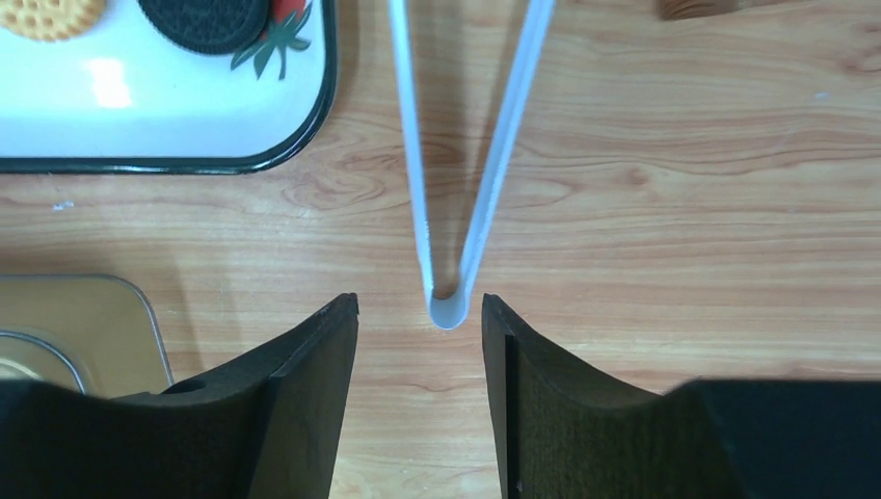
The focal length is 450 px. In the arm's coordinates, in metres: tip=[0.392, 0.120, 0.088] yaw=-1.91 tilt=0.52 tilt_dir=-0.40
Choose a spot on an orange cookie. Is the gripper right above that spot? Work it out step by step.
Orange cookie: pixel (41, 20)
Where the gripper would land: (419, 243)
Error right in the image ≈ -0.139 m
Error up in the image ≈ 0.092 m
Image right, in the arm's axes = (cos(yaw), sin(yaw)) = (cos(-1.91), sin(-1.91)) = (-0.333, -0.943)
Image up, in the arm's axes = (-sin(yaw), cos(yaw)) = (0.943, -0.333)
Move = error right × image right + error up × image up = -0.139 × (-0.333, -0.943) + 0.092 × (0.943, -0.333) = (0.133, 0.100) m
Goal = tip + move = (0.392, 0.120) + (0.133, 0.100) = (0.525, 0.220) m
Distance to move = √(0.133² + 0.100²) = 0.166 m
Lined up (within 0.02 m)? 0.166 ≥ 0.02, so no
